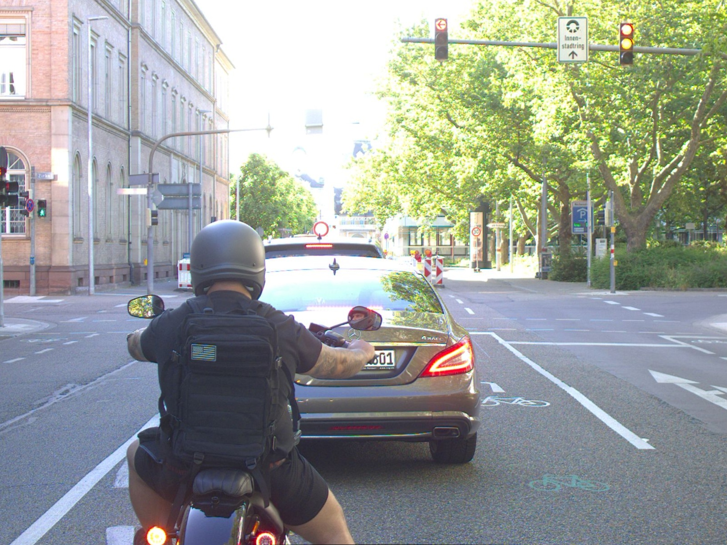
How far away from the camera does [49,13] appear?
4832cm

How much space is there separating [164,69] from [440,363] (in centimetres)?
5606

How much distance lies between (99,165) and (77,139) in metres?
3.19

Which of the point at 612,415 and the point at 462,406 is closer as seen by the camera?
the point at 462,406

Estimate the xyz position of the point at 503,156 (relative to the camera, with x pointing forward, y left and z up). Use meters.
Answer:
(72.12, -6.51, 5.35)

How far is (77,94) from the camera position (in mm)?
48286

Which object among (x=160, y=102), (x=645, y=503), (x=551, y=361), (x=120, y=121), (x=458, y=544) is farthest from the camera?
(x=160, y=102)

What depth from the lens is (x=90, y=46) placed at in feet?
166

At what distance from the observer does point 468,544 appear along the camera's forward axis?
8.00 metres

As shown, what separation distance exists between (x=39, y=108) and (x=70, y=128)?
1.16m

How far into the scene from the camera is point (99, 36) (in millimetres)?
51445

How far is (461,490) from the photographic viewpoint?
981cm

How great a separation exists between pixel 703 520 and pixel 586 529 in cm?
75

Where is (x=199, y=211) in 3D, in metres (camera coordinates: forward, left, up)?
(77.41, 8.17, 2.99)

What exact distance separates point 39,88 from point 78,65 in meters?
1.57

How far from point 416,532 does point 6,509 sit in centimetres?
260

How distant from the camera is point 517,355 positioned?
70.9ft

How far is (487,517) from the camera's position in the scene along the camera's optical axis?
889 centimetres

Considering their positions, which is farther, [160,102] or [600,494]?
[160,102]

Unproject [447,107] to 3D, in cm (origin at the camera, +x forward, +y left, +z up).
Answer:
(7578, -409, 797)

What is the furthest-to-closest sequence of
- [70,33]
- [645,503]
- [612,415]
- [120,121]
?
[120,121] > [70,33] > [612,415] > [645,503]

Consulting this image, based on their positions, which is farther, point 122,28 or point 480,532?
point 122,28

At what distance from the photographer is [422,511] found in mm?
9019
